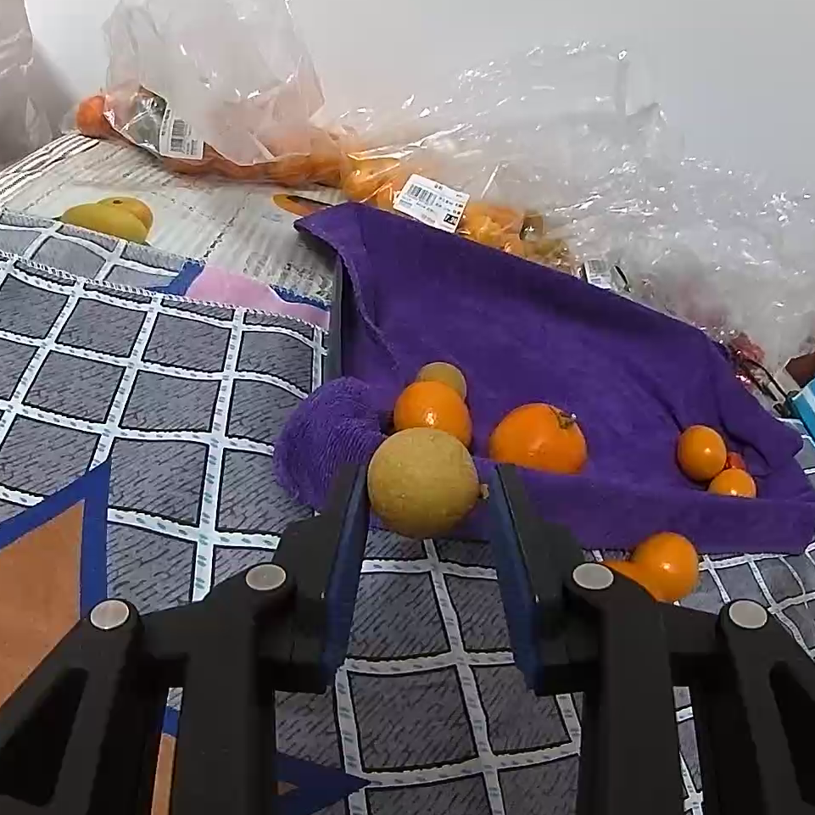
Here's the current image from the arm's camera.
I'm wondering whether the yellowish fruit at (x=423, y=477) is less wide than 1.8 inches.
yes
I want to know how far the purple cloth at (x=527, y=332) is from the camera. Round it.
Maybe 14 inches.
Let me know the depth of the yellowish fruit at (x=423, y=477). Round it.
That's 4 inches.
